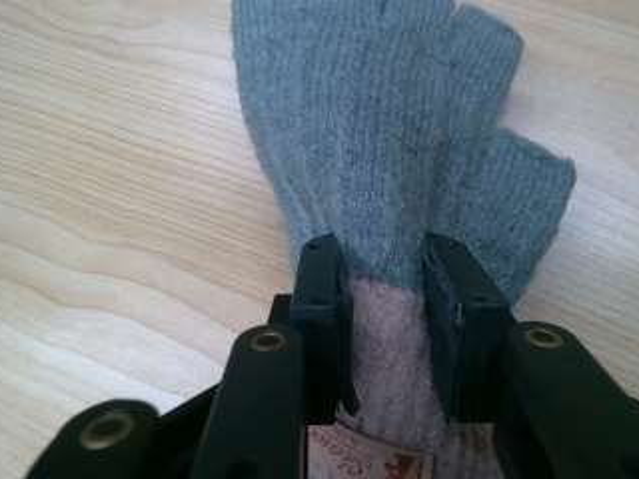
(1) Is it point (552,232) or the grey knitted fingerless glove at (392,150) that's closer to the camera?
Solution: The grey knitted fingerless glove at (392,150), I think.
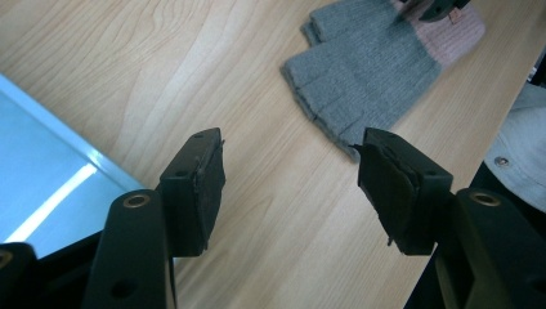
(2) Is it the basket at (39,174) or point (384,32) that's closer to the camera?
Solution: The basket at (39,174), I think.
